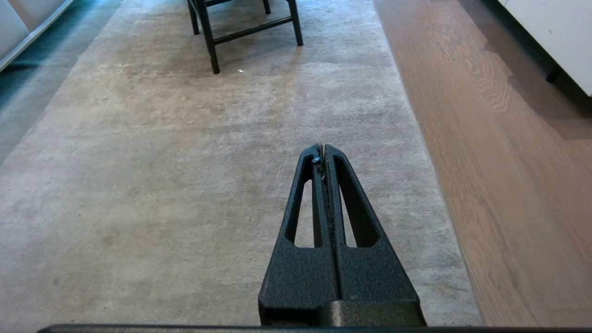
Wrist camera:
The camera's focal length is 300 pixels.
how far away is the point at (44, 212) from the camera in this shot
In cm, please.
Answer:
The camera is 90 centimeters from the point at (44, 212).
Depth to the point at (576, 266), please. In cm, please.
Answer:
I'd say 70 centimeters.
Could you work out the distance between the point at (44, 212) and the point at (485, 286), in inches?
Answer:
About 49 inches.
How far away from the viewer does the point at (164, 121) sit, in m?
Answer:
Its depth is about 1.10 meters.
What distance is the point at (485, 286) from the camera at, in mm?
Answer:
689 millimeters or so.
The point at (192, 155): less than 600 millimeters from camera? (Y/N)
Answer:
N
